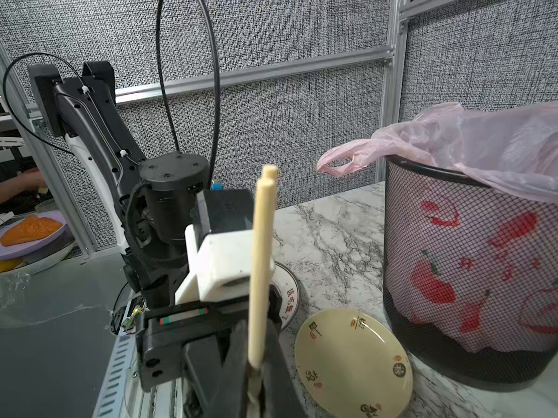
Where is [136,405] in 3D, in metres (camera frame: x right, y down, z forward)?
(-0.206, 0.264, 0.324)

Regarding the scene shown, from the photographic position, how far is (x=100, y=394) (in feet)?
1.105

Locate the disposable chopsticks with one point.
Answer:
(260,253)

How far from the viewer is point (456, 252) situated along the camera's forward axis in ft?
0.863

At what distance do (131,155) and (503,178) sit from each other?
358 mm

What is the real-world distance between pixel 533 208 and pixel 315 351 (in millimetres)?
302

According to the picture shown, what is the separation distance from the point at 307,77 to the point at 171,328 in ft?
2.462

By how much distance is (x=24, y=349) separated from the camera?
0.406 metres

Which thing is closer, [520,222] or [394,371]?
[520,222]

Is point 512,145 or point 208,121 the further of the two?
point 208,121

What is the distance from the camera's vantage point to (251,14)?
609mm

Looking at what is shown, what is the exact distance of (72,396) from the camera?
1.104 feet

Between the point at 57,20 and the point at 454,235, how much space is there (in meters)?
0.840

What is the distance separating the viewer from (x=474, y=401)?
0.318m

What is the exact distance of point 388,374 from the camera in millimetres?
342

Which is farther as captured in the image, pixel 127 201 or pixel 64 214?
pixel 64 214

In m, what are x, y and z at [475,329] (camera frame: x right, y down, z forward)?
(0.221, 0.128, 0.296)

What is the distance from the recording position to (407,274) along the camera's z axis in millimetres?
329
